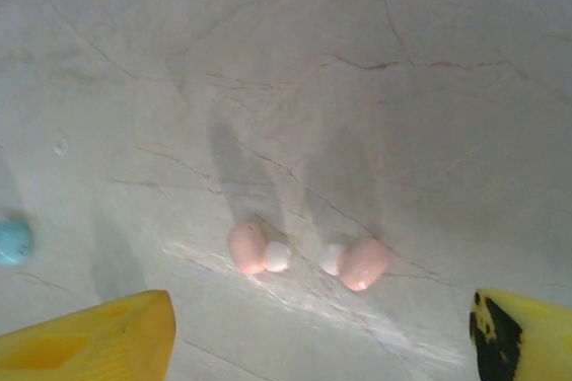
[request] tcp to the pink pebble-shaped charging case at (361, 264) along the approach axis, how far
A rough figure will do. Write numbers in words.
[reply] fifty millimetres
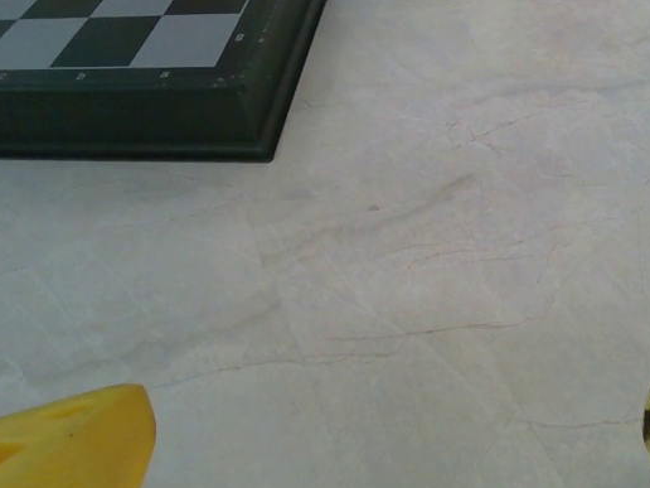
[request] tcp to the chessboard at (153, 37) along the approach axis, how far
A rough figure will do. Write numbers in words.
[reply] one hundred seventy-four millimetres
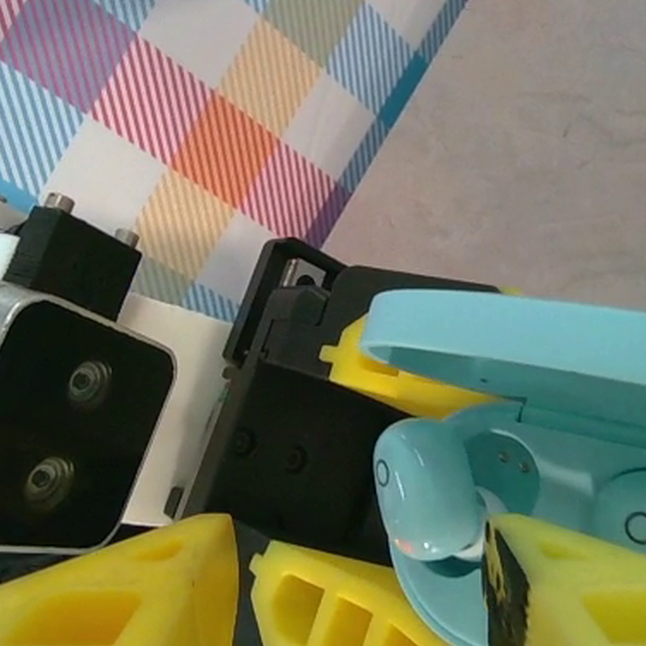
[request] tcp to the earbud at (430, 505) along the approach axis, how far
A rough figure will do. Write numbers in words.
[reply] eleven millimetres
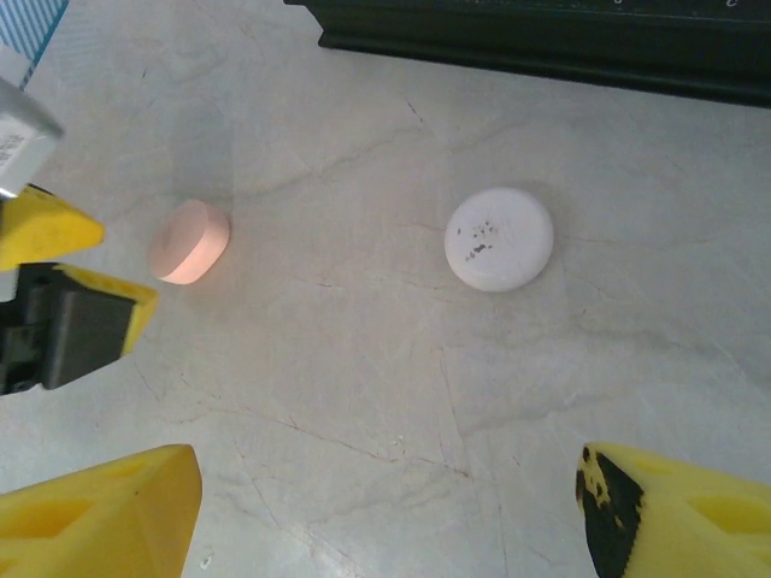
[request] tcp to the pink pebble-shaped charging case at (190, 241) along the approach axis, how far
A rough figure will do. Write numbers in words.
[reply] two hundred fourteen millimetres
